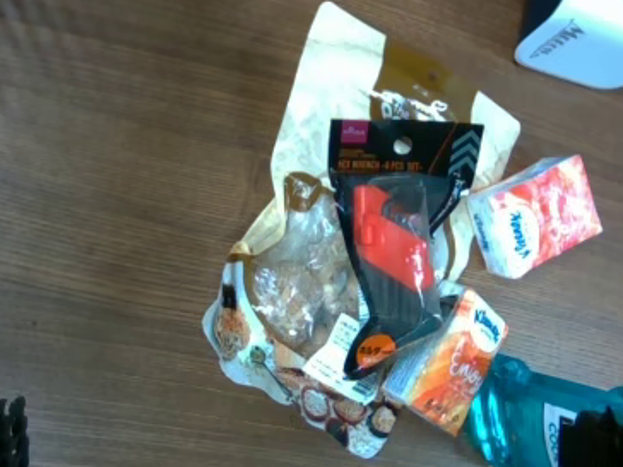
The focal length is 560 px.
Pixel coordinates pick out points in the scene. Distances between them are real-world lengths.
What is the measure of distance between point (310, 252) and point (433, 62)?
138mm

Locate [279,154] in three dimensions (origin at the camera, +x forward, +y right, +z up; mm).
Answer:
(309, -18, 43)

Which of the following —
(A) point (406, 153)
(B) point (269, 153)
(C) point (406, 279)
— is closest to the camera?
(C) point (406, 279)

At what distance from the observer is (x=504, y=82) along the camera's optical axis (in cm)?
36.9

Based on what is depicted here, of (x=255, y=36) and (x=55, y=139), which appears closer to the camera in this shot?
(x=55, y=139)

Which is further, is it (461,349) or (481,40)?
(481,40)

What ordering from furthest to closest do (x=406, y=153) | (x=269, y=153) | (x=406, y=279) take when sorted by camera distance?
1. (x=269, y=153)
2. (x=406, y=153)
3. (x=406, y=279)

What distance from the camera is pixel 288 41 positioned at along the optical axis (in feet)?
1.085

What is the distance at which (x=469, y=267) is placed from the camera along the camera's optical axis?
13.95 inches

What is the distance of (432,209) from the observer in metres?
0.295

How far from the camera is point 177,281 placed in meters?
0.305

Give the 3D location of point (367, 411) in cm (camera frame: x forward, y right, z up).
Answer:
(32.0, 3.2, -10.3)

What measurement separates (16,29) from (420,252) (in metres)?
0.242

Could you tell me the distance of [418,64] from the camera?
1.077 ft

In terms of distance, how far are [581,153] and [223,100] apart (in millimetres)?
243

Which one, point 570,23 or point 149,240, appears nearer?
point 149,240

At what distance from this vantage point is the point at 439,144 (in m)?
0.298

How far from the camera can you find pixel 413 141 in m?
0.299

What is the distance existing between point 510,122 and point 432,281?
5.89 inches

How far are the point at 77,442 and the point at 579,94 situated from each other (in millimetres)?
381

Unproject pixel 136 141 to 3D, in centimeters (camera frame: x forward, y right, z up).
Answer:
(30.3, -9.7, 5.1)

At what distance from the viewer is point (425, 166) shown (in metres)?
0.304
